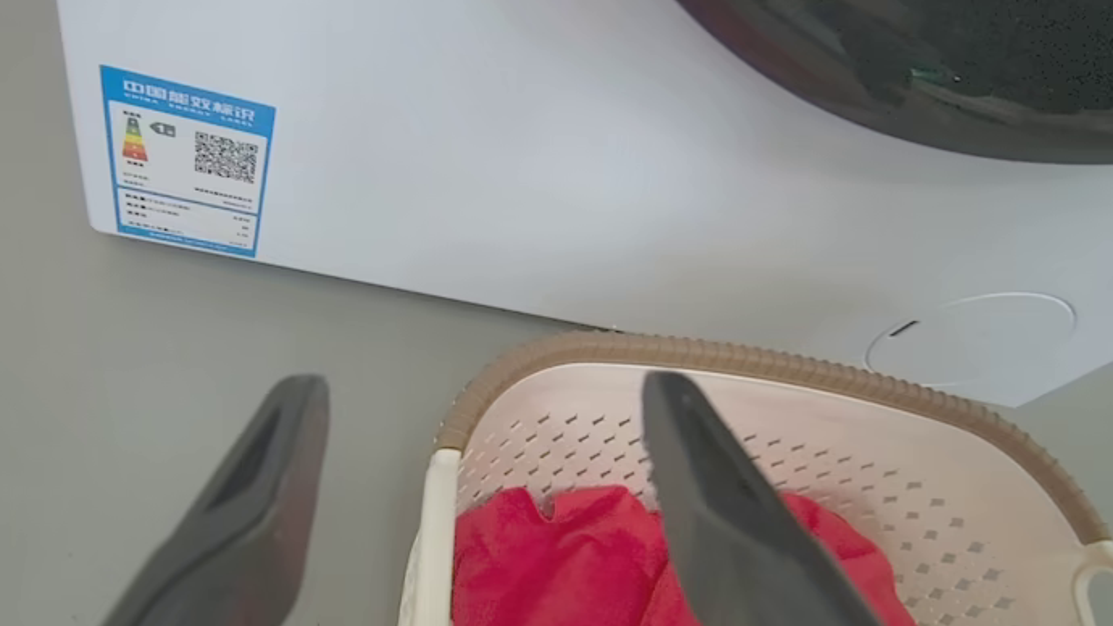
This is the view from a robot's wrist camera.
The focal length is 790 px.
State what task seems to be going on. A gripper seems to be handling laundry from a basket in front of a washing machine.
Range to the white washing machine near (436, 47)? 329 mm.
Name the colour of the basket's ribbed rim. brown or tan
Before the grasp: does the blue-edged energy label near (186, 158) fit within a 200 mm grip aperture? Yep.
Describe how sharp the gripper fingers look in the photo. slightly blurry
